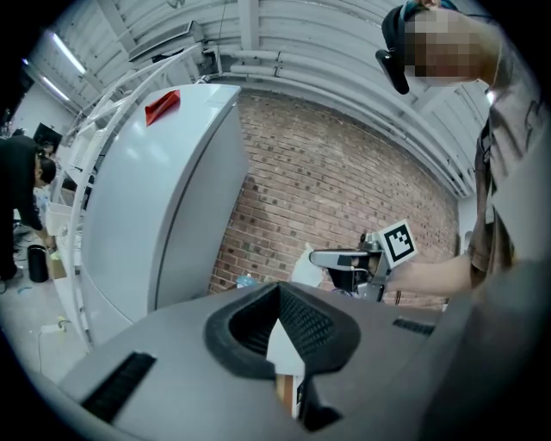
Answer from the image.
Operator: Can you tell how far point (218, 251) is from the camera in centimetres? Roughly is fine. Write numbers in words.
Robot: Seventy-six centimetres.
Operator: Judge whether point (282, 228) lies more than 200 centimetres away from the camera.
Robot: No.
Operator: How much is the distance from point (166, 216) to point (350, 201) in centimetres? Roughly is fine. Write numbers in words.
Robot: One hundred ten centimetres.
Operator: How far back from the lens is point (286, 99) in centimetres? Roughly is fine. Write numbers in words.
Robot: One hundred six centimetres.
Operator: Need to know the nearer one: point (350, 201) or point (166, 157).
Robot: Point (166, 157).
Operator: What's the camera depth reading for point (367, 283) in centimetres? Roughly is fine. Write numbers in words.
Robot: Twenty centimetres.
Operator: How much distance separates the camera from point (166, 216) in centimetres? Roughly is fine. Write numbers in words.
Robot: Twenty-seven centimetres.
